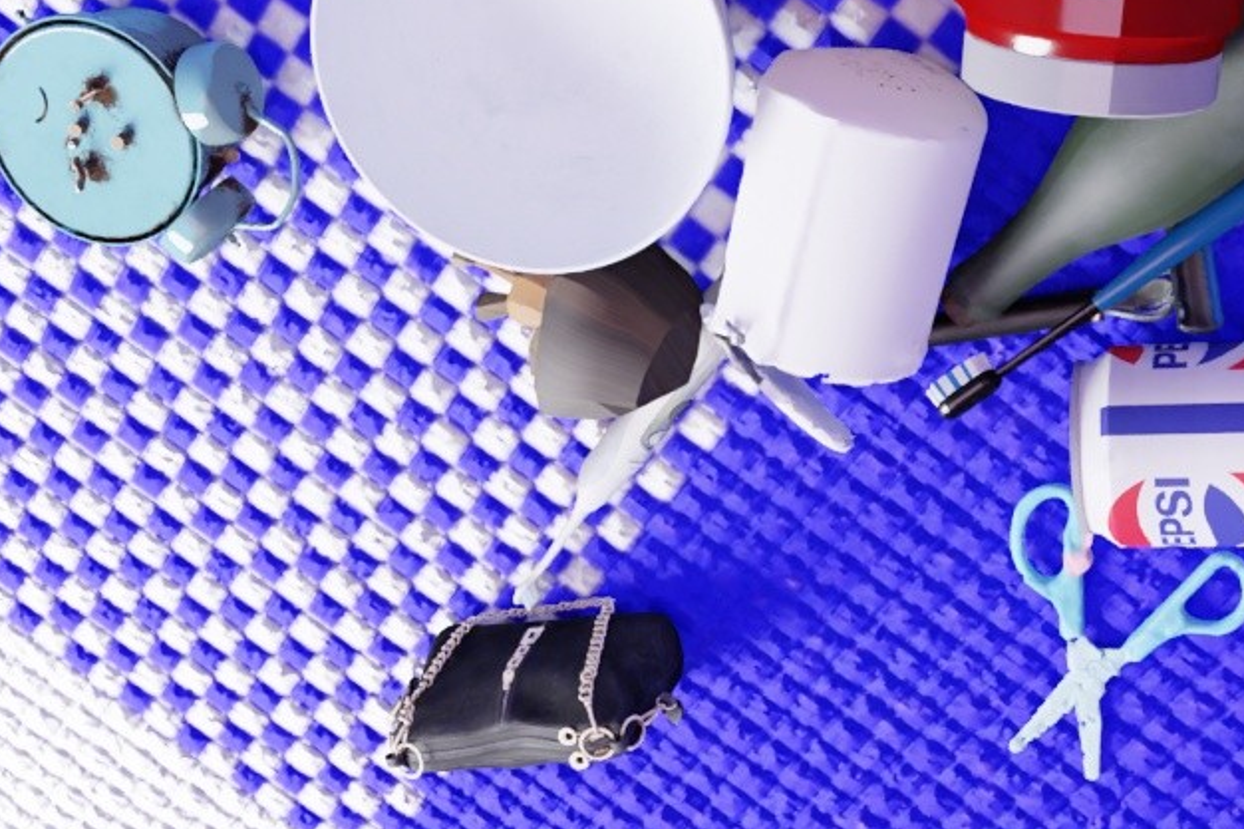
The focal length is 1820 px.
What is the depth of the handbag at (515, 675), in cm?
72.9
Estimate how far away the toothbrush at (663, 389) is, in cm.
70.9
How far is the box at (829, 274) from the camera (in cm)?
62.2
